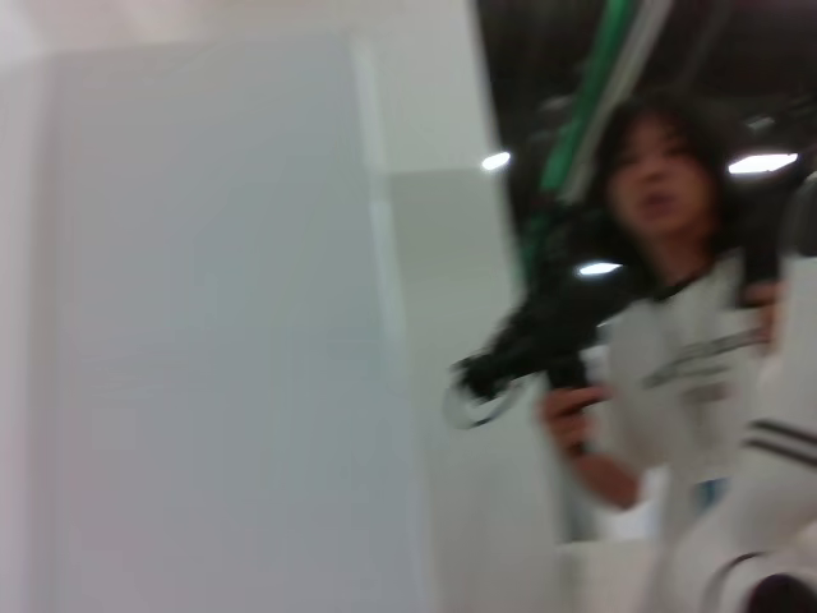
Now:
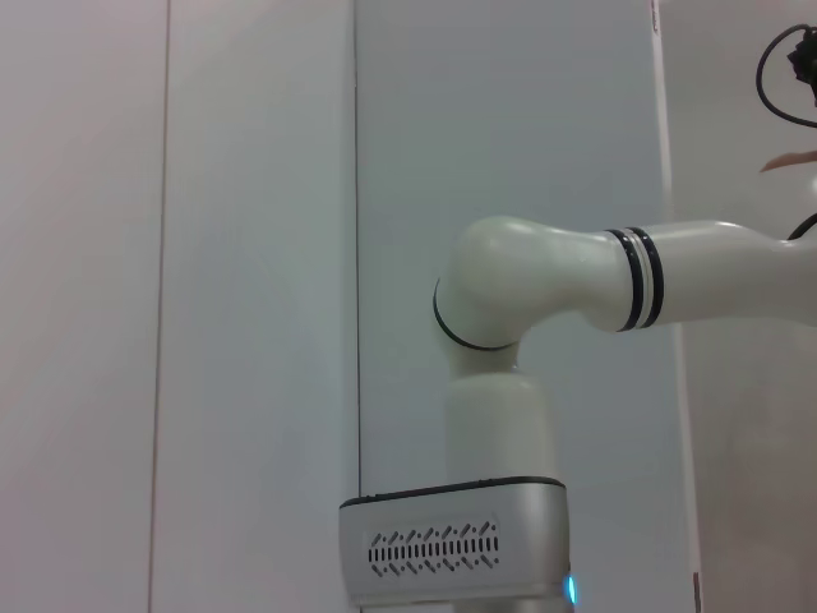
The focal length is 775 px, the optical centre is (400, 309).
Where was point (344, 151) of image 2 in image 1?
[26, 287]
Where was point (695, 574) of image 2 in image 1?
out of view
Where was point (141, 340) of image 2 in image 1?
out of view
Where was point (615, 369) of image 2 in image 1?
[346, 552]
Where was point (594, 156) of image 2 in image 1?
[324, 313]
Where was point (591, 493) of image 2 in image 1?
out of view
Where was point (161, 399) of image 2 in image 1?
out of view
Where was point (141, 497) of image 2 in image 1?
out of view
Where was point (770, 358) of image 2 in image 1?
[475, 515]
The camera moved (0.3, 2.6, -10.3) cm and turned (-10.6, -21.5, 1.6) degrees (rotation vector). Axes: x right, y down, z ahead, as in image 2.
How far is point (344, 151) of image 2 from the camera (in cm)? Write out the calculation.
Match in image 1: (26, 287)
Lens distortion: small
Without the rotation = (26, 287) rotated by (10.6, 21.5, -1.6) degrees = (337, 155)
Disparity in x = 337 - 344 = -7 px, too small to triangulate
Estimated depth ≈ 98.9 cm
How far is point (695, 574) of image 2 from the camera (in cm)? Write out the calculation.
Match in image 1: out of view, so can't triangulate
Estimated depth ≈ 82.1 cm
